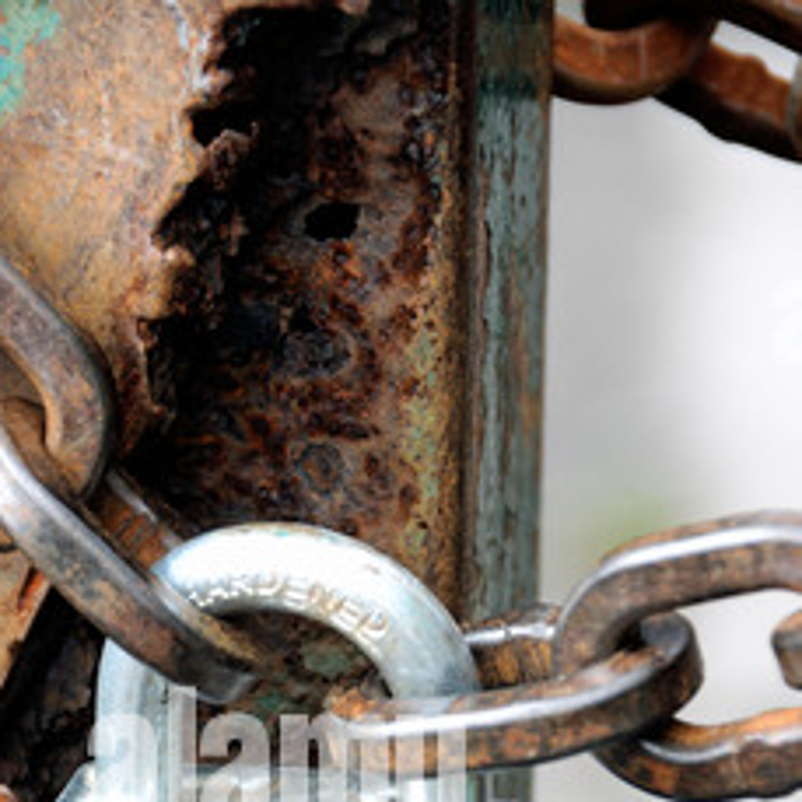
The steel shackle loop at [344, 611] is how far from the camera?
Answer: 45.1 centimetres
